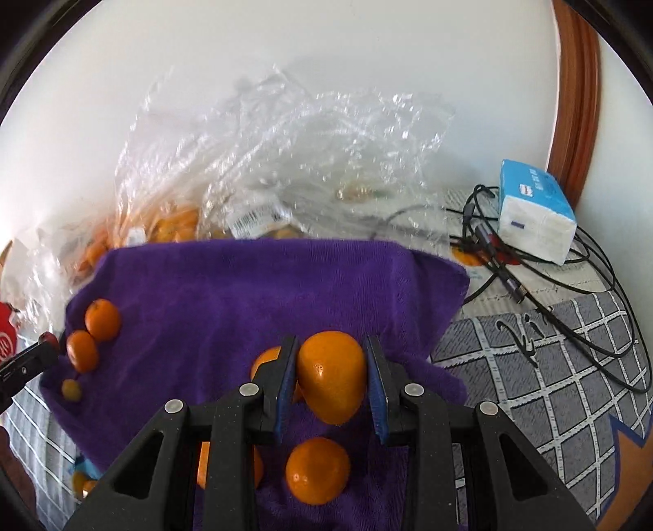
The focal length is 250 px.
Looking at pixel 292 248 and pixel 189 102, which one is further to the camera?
pixel 189 102

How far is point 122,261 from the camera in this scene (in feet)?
0.70

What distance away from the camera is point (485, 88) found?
21.3cm

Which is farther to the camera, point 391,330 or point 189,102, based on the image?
point 189,102

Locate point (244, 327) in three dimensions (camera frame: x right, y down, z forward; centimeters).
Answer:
(-6.3, 3.5, 17.3)

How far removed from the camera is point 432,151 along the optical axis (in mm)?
217

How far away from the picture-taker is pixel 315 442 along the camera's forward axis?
9.9cm

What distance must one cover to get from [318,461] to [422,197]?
0.24 metres

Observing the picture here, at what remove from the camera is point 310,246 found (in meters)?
0.18

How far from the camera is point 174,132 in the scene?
8.55 inches

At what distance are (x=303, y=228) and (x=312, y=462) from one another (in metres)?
0.17

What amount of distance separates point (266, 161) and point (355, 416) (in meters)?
0.24

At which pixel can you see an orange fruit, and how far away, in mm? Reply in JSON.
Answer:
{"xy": [331, 375], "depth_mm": 94}

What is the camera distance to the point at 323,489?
0.08 m

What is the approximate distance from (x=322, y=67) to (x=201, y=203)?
216mm

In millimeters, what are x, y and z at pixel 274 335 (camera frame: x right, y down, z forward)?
(-39, 39, 166)

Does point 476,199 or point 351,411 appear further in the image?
point 476,199

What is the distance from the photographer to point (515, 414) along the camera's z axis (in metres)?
0.10
